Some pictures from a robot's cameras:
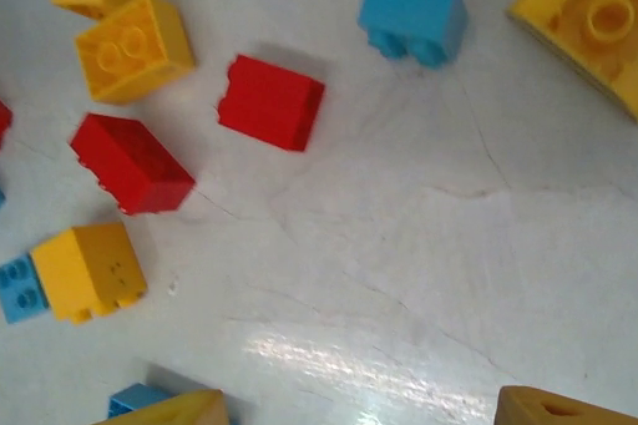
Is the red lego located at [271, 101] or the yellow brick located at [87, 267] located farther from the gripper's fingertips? The yellow brick.
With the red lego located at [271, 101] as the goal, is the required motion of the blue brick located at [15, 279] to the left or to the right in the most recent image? Right.
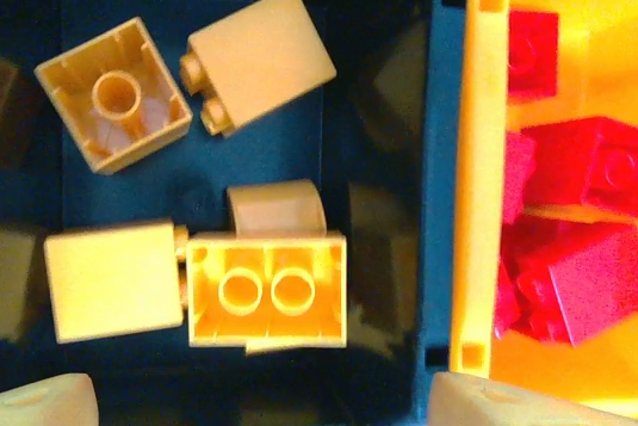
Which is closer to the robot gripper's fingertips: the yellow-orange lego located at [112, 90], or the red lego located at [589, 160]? The yellow-orange lego.
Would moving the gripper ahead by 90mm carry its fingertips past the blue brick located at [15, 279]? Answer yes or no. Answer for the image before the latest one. No.
